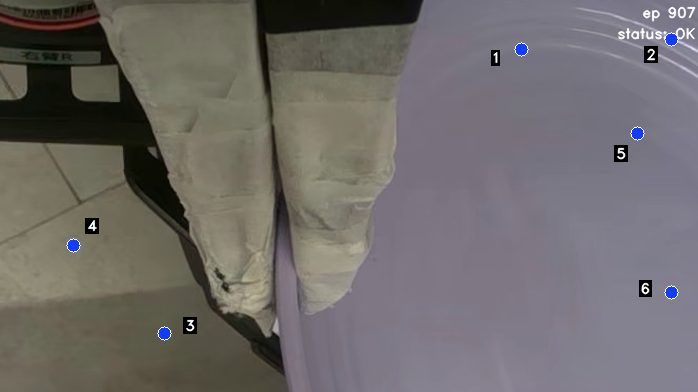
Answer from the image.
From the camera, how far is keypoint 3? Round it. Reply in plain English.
Roughly 68 cm from the viewpoint.
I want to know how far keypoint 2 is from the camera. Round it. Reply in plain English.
Around 20 cm.
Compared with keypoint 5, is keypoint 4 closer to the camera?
no
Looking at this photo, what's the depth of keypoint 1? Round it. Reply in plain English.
Somewhere near 20 cm.
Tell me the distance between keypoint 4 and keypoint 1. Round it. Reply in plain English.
Roughly 59 cm.
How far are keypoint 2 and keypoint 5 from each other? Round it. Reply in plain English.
I'd say 3 cm.
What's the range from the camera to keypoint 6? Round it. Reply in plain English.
Depth: 18 cm.
